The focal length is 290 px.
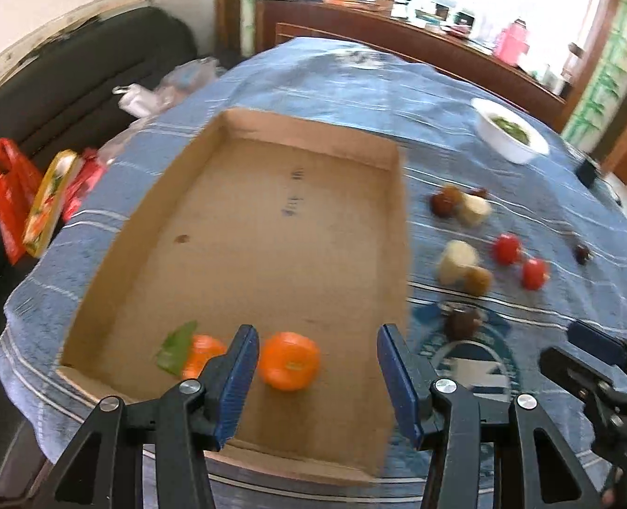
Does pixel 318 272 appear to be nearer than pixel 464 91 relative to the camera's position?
Yes

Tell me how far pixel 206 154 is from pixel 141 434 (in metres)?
0.276

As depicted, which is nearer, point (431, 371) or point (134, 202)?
point (431, 371)

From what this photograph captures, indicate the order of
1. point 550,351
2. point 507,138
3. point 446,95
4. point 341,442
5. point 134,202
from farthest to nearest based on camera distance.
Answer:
point 446,95 > point 507,138 > point 134,202 > point 341,442 > point 550,351

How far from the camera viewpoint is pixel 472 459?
0.046 metres

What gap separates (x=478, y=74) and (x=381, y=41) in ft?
1.074

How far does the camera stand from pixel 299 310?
7.98 inches

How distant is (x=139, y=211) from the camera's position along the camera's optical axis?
0.198 metres

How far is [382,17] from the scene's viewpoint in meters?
0.661

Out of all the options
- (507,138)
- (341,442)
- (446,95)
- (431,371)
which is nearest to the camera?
(431,371)

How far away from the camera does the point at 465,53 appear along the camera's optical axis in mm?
621

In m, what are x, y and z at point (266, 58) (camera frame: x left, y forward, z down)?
(0.088, 0.444, -0.366)

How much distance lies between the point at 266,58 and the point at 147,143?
30.4 cm

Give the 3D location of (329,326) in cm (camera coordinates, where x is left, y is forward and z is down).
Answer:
(-1.1, 19.9, 5.1)

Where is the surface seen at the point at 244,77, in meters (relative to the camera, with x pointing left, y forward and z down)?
(0.109, 0.381, -0.277)

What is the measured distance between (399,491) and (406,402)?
13.0 cm

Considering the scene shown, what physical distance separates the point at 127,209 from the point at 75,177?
569mm

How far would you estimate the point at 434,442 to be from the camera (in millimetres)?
62

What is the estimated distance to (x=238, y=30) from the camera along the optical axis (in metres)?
1.089

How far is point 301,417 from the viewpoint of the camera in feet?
0.531

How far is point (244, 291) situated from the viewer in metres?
0.206

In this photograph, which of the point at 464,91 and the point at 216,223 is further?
the point at 464,91

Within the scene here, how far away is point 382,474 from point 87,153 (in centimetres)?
97.0
